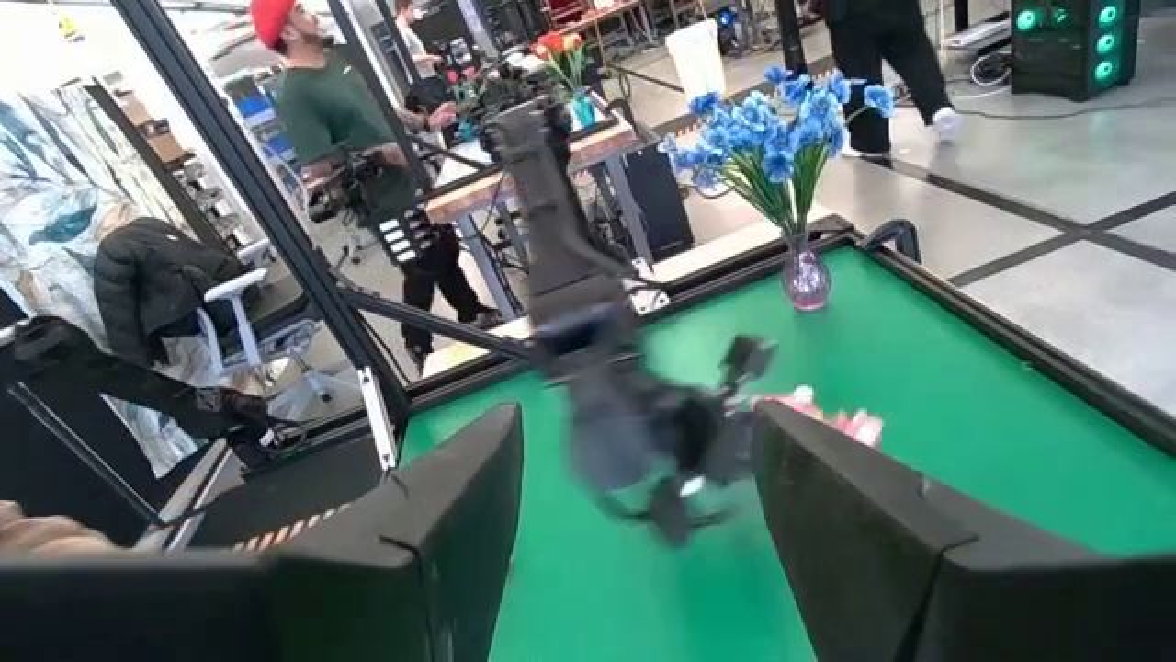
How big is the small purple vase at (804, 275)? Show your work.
True span ≈ 9.2 cm
Edges: (789, 245), (820, 307)
Span in pixels = √((820 − 789)² + (307 − 245)²) = 69 px
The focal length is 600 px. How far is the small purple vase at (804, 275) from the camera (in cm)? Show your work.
Distance from the camera = focal length × true span ÷ span in pixels = 600 × 9.2 ÷ 69 = 80.0 cm
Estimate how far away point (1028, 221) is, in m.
2.152
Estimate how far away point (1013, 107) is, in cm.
297.4
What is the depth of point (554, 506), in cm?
65.7
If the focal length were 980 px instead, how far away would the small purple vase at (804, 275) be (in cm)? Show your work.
Distance from the camera = focal length × true span ÷ span in pixels = 980 × 9.2 ÷ 69 = 130.7 cm
